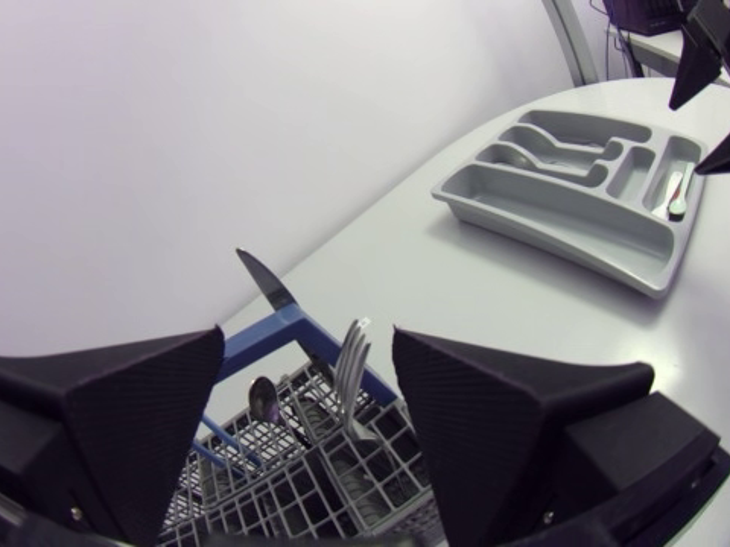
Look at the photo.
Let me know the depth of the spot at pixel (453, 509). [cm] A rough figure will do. 7 cm
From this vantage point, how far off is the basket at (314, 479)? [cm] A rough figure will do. 17 cm
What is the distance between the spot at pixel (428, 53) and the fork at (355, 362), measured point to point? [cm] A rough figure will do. 76 cm
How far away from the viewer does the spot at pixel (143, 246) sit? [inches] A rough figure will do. 21 in
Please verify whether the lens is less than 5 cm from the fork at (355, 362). No
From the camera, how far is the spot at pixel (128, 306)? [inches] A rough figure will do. 22 in
